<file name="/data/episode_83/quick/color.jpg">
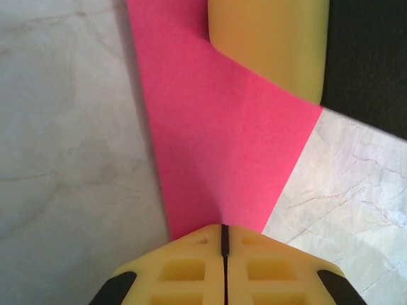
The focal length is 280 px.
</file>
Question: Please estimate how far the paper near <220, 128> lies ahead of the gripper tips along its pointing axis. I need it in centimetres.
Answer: around 1.1 cm

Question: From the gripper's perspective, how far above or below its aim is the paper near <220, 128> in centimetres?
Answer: up by 3.7 cm

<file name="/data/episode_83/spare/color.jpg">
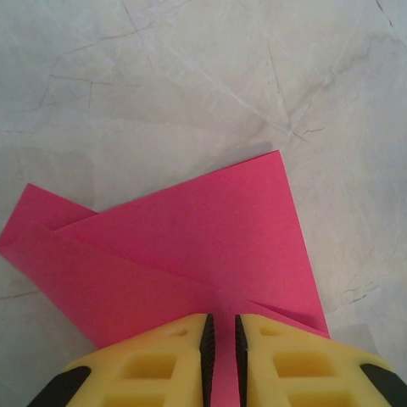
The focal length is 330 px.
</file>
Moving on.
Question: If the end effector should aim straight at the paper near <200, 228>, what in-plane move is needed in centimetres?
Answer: left by 0.6 cm / up by 2.8 cm

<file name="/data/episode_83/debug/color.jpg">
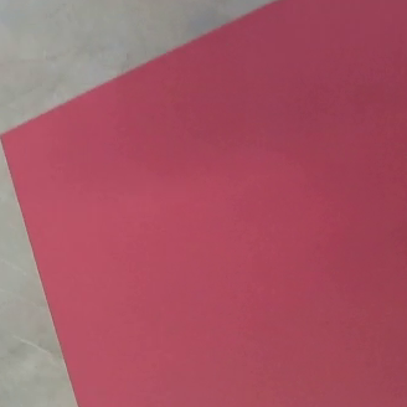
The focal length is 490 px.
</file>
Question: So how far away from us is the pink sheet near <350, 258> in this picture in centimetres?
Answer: around 12.9 cm

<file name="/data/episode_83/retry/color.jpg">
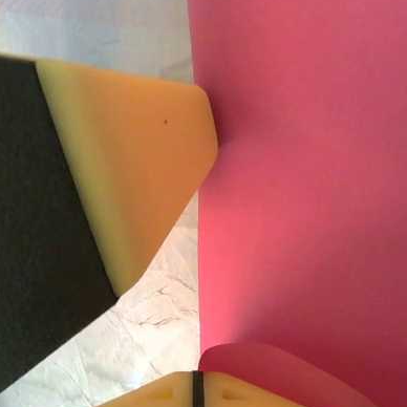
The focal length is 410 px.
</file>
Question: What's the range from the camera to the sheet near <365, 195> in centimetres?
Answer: around 6.8 cm

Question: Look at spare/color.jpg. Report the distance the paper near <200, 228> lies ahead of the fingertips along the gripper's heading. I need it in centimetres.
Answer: around 0.8 cm

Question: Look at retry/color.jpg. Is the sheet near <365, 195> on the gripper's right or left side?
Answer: right

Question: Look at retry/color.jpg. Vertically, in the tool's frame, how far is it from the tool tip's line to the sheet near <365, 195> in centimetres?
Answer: up by 4.9 cm

